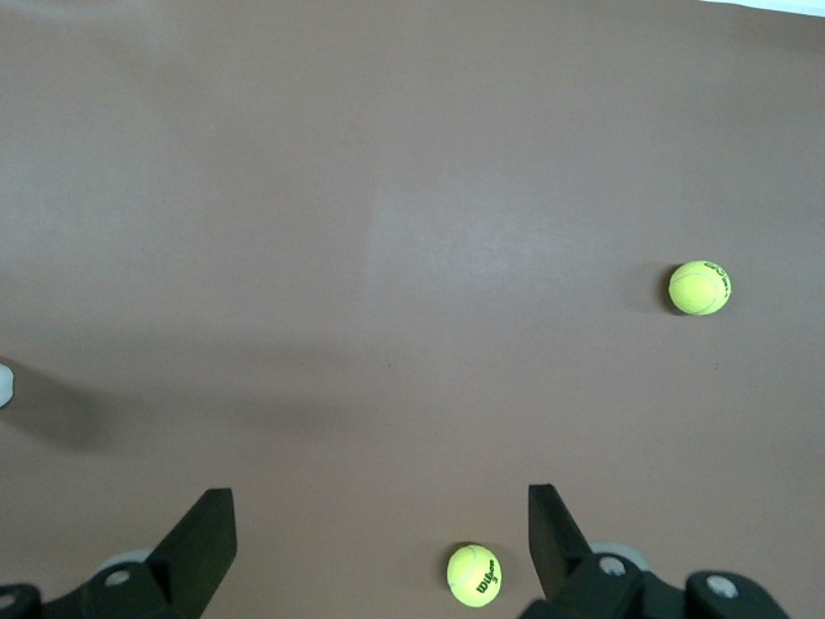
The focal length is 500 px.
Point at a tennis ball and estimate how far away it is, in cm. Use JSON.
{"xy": [473, 570], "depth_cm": 60.0}
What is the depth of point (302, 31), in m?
0.60
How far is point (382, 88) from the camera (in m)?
0.61
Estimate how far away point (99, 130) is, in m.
0.61
